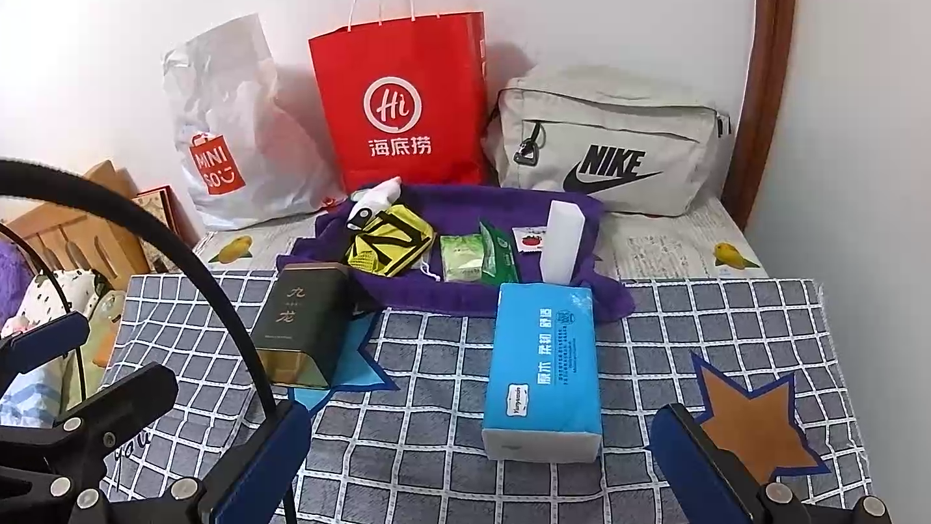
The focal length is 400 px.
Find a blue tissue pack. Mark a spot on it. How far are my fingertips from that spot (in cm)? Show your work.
Where the fingertips would meet: at (485, 400), depth ≈ 12.9 cm
Blue tissue pack: at (544, 388), depth ≈ 28.9 cm
Forward = object depth - fingertip depth = 28.9 - 12.9 = 16.0 cm
Right of the fingertips ≈ 4.5 cm
Down from the fingertips ≈ 3.7 cm
Straight-line distance = √(forward² + right² + down²) = √(16.0² + 4.5² + 3.7²) = 17.0 cm
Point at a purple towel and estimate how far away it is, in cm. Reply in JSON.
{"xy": [453, 209], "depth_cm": 56.6}
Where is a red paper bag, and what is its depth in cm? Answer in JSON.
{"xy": [399, 85], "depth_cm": 48.3}
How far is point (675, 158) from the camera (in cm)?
50.7
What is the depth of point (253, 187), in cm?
51.0
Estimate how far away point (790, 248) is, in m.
0.550
